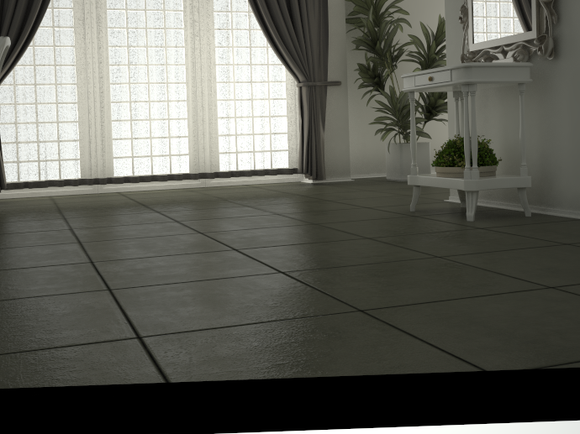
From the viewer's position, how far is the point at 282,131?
22.8 ft

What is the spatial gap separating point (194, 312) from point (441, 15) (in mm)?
6538

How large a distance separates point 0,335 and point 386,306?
3.27 feet

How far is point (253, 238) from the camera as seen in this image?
3.43m

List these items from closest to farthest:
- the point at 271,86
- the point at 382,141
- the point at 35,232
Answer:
the point at 35,232 → the point at 271,86 → the point at 382,141

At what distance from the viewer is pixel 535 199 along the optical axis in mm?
4113

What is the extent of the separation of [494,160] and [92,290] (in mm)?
2480

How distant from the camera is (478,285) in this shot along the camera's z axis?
227cm

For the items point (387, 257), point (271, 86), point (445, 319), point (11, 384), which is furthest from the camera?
point (271, 86)

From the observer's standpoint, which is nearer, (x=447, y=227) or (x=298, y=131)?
(x=447, y=227)

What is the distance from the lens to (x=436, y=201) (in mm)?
4936

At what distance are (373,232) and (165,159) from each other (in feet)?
11.2

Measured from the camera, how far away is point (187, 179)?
671 cm

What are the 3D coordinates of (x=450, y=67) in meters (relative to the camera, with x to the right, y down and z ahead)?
(0.83, -0.78, 3.82)

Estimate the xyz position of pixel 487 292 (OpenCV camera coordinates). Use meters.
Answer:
(0.57, 0.22, 2.17)

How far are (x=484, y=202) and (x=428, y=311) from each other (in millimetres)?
2729

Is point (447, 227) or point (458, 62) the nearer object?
point (447, 227)

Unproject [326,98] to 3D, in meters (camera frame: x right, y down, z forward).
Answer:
(0.35, -1.12, 6.95)

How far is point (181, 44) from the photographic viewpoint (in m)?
6.56

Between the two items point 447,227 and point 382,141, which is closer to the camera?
point 447,227

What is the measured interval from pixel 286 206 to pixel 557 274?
2.65 m

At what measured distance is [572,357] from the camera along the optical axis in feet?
5.10

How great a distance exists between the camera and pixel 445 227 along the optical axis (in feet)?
11.8
